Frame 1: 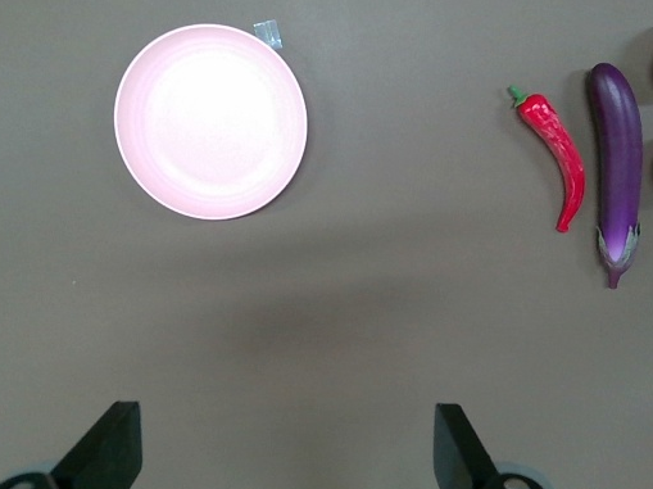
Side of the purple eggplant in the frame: right.
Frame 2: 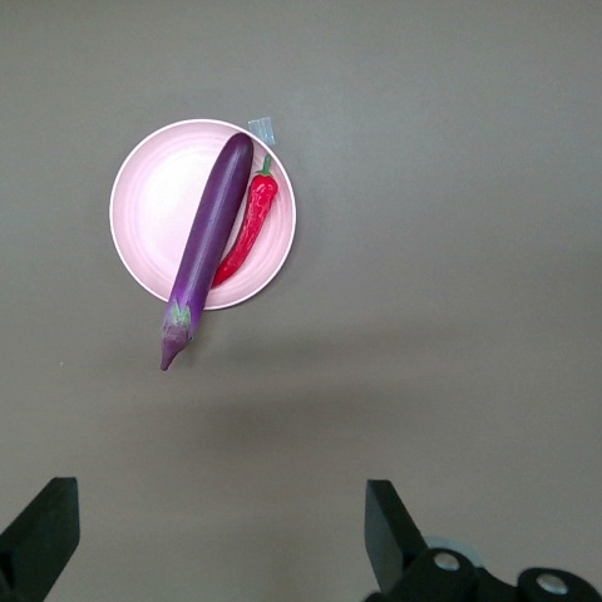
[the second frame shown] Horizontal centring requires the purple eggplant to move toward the right.
